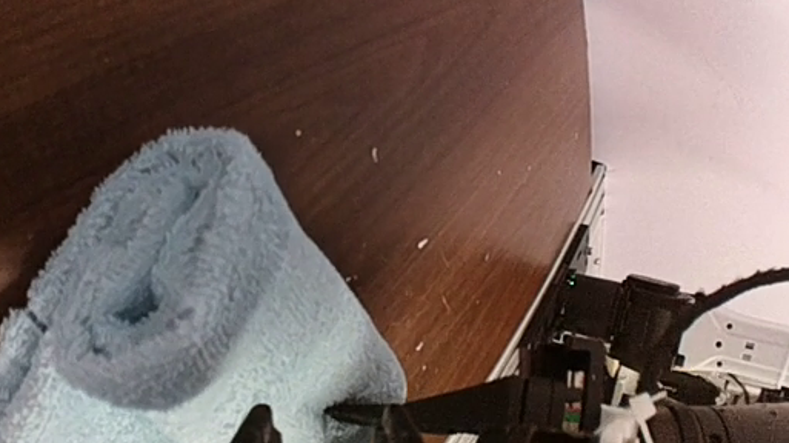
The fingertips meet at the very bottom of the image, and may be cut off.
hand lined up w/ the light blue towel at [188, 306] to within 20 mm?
No.
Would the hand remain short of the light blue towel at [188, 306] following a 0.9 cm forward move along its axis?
Yes.
